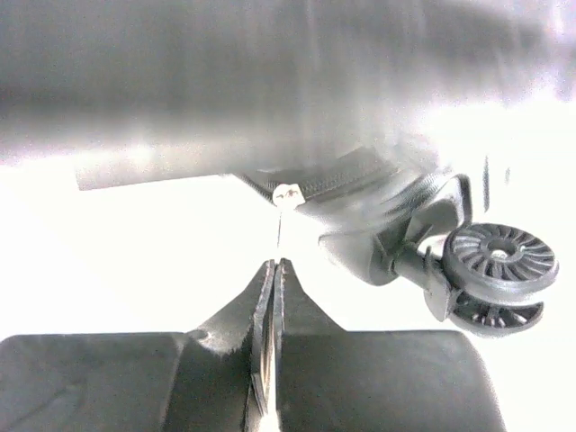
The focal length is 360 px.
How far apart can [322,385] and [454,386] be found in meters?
0.01

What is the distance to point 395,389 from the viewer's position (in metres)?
0.03

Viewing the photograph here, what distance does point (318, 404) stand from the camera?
0.097 ft

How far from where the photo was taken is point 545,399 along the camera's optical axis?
15.9 centimetres

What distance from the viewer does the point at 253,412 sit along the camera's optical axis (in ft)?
0.21

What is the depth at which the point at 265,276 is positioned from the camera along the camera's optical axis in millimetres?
118

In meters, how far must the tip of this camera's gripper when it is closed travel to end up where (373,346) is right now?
0.12

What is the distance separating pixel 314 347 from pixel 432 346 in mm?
11

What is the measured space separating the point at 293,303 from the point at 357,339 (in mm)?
62

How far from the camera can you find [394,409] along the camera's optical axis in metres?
0.03

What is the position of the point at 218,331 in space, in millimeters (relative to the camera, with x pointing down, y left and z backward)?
(23, 15, -73)

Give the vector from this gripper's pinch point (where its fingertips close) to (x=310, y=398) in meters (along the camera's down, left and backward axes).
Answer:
(-0.004, -0.007, 0.119)

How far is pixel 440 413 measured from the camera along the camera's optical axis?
2.9 cm

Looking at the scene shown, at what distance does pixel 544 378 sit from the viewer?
16.3 cm

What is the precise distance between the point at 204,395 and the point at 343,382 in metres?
0.02

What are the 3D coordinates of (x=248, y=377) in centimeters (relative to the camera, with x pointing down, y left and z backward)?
(2.3, 0.6, -5.2)

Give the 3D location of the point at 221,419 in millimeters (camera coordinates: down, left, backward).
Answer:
(29, 10, -50)

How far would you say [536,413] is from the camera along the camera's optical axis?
0.518ft

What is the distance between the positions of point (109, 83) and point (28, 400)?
3.75 inches
